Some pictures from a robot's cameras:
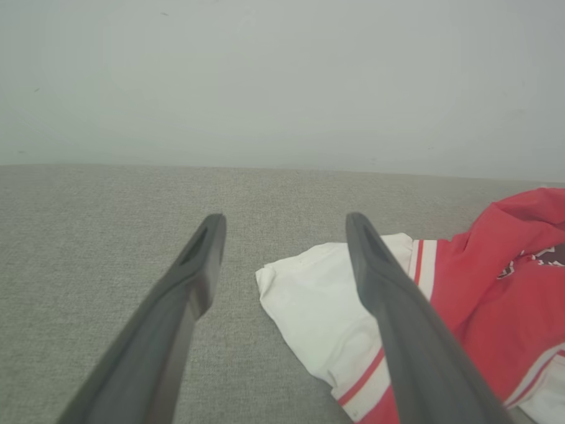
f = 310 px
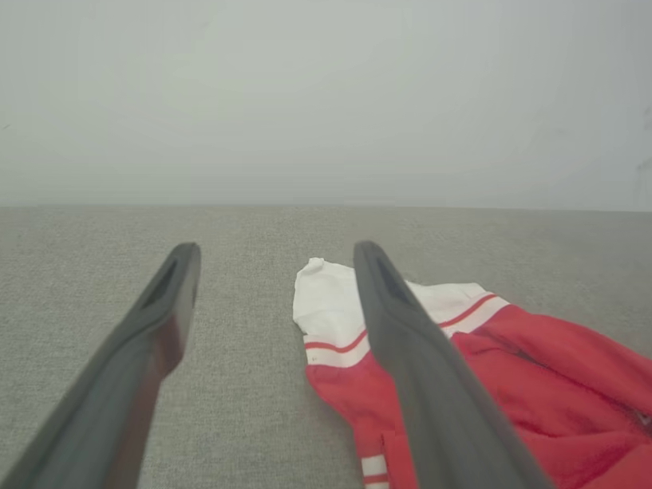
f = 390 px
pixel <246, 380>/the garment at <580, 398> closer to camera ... garment at <580, 398>
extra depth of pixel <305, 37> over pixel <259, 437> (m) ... 0.300
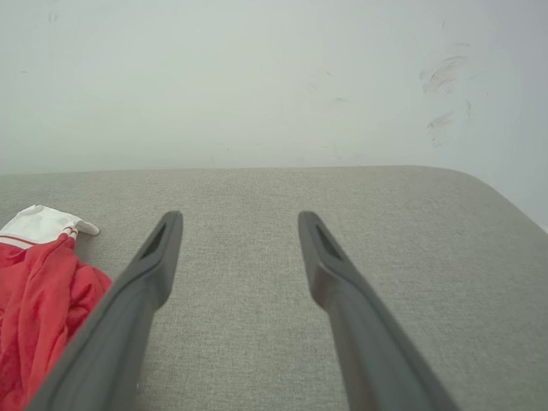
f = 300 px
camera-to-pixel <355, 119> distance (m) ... 0.620
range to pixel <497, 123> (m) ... 0.635
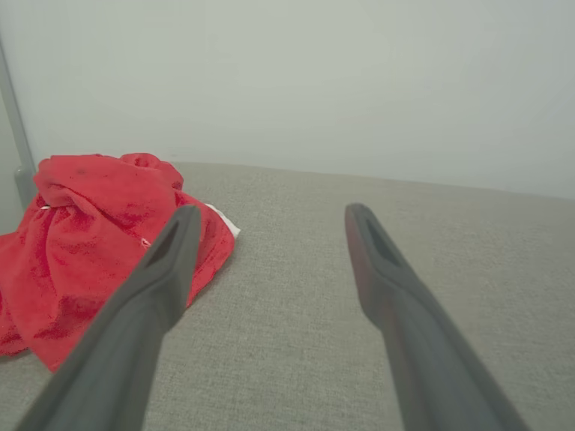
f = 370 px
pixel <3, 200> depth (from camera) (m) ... 0.735
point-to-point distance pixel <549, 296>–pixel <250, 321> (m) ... 0.246
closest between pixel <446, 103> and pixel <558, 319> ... pixel <558, 319>
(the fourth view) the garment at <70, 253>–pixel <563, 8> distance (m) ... 0.708
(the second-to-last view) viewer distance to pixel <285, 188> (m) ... 0.430
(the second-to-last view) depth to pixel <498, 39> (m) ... 0.550
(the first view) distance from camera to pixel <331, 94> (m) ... 0.507
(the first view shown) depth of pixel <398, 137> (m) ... 0.563
